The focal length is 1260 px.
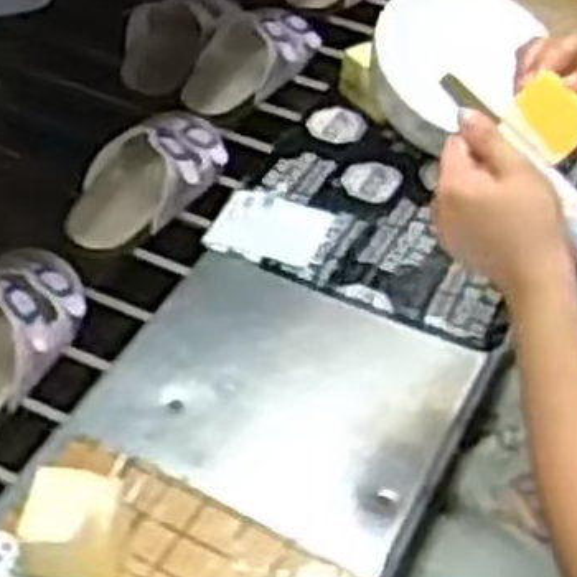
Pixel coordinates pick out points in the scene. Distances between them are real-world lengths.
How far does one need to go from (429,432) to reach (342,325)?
11.6cm

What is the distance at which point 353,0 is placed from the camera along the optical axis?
1441mm

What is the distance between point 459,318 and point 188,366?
0.221 metres

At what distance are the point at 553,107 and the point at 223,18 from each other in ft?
1.880

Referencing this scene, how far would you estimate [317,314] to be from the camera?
1.000 meters

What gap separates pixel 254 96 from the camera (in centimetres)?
128.7

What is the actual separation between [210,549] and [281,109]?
0.614m

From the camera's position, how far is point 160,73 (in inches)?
51.13

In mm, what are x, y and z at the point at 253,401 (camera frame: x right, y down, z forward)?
(-26, 82, 928)

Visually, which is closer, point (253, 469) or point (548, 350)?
point (548, 350)

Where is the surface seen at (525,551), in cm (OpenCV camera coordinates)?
(17.0, 19.0, 94.9)

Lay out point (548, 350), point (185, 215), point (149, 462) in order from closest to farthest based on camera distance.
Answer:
point (548, 350)
point (149, 462)
point (185, 215)

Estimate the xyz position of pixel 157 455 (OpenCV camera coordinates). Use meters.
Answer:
(-0.091, 0.116, 0.879)

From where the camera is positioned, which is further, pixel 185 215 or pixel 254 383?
pixel 185 215

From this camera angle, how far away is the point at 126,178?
117.3cm

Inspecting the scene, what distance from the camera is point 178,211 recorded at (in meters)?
1.130

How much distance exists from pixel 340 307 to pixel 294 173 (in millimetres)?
178

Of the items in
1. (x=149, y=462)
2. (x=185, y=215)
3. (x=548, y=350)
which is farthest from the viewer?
(x=185, y=215)

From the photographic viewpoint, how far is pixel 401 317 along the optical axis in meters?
1.010

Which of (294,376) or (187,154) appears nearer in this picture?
(294,376)

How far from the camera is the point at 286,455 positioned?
89.9cm

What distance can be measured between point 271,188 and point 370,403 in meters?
0.262

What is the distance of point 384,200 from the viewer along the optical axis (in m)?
1.104
